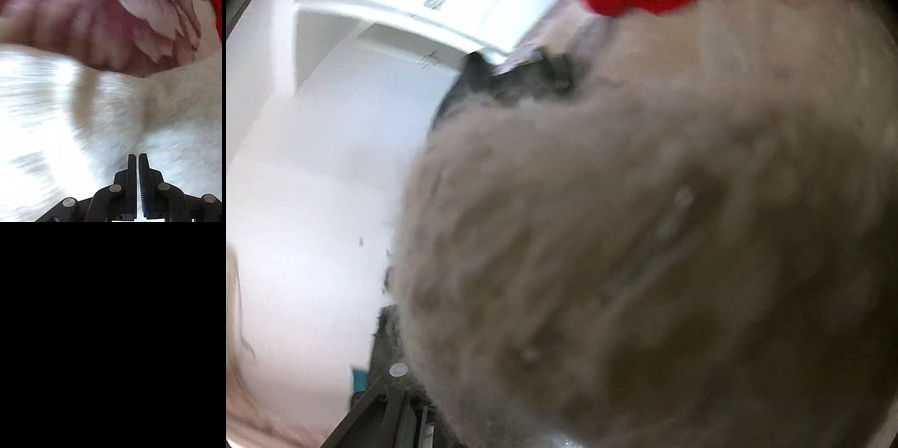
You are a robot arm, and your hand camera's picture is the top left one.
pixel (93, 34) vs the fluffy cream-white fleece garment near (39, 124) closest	The fluffy cream-white fleece garment near (39, 124).
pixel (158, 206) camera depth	6.1 centimeters.
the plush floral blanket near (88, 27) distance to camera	15.6 centimeters.
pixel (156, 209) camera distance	5.9 centimeters.
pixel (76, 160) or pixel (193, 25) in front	Pixel (76, 160).
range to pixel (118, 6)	17.0 centimeters.
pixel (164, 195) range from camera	6.3 centimeters.
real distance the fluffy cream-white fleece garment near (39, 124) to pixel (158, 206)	12.0 centimeters.
